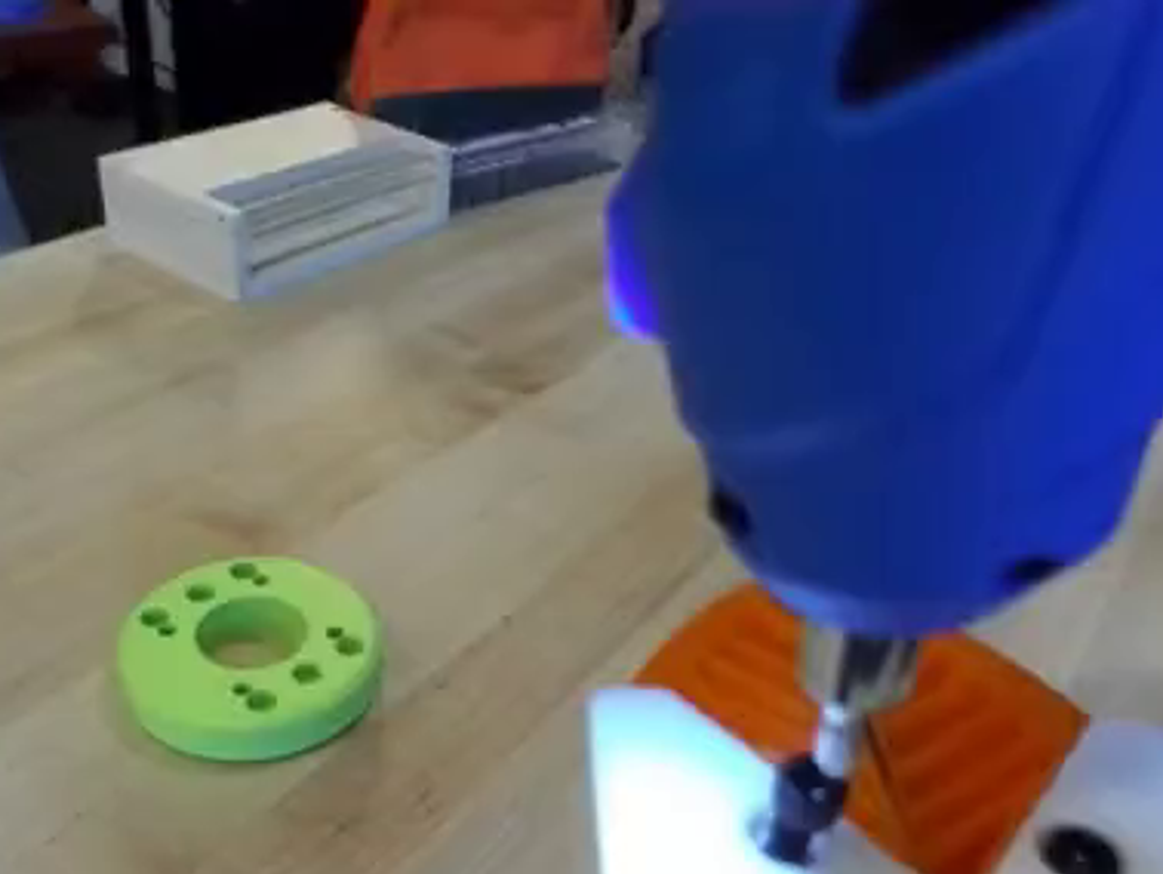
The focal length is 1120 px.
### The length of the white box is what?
Taking its longest dimension, the white box measures about 21 centimeters.

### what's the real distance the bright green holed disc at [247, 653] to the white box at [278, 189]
The actual distance between the bright green holed disc and the white box is close to 35 centimeters.

